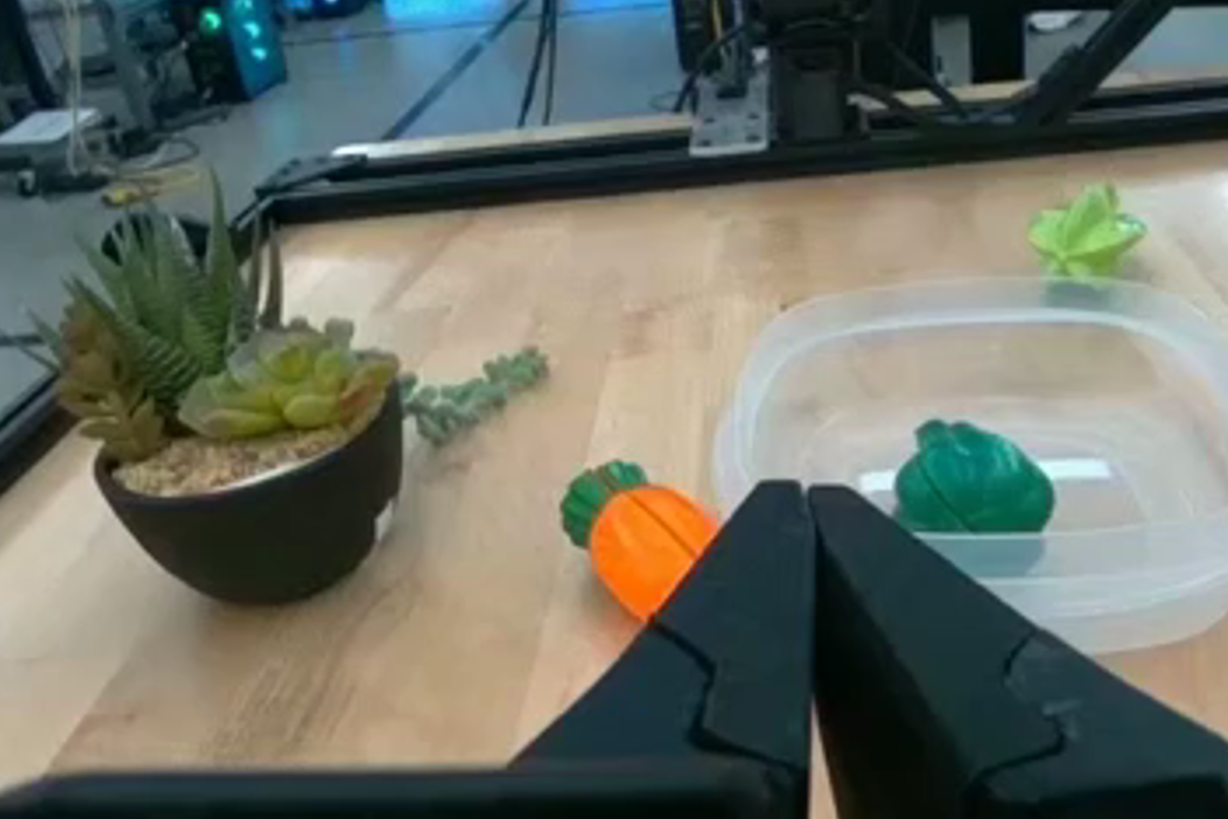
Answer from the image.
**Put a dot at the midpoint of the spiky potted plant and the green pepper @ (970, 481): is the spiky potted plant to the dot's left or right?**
left

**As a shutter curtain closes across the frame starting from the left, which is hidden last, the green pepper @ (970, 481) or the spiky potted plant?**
the green pepper

